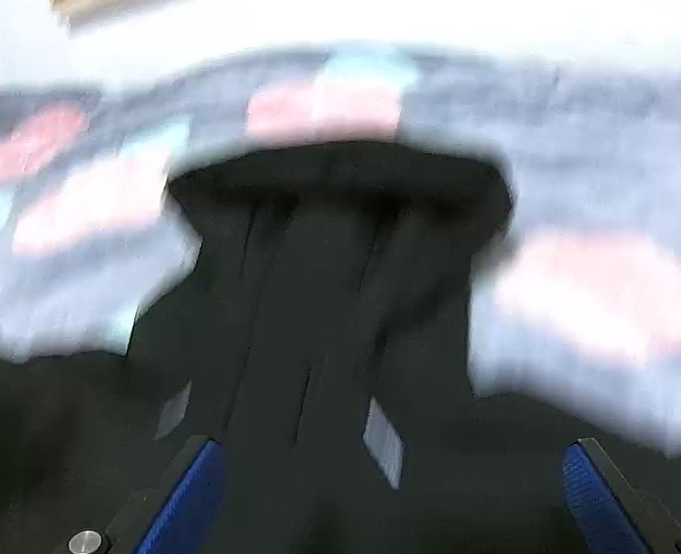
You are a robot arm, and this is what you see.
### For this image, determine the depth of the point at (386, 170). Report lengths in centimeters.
The depth is 33.9 centimeters.

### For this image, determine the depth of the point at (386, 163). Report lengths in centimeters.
The depth is 33.8 centimeters.

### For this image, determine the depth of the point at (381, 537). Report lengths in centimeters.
The depth is 20.1 centimeters.

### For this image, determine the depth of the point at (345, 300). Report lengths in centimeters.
The depth is 30.2 centimeters.

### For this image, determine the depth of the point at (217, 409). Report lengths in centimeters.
The depth is 26.7 centimeters.

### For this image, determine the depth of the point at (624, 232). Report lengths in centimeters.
The depth is 35.8 centimeters.

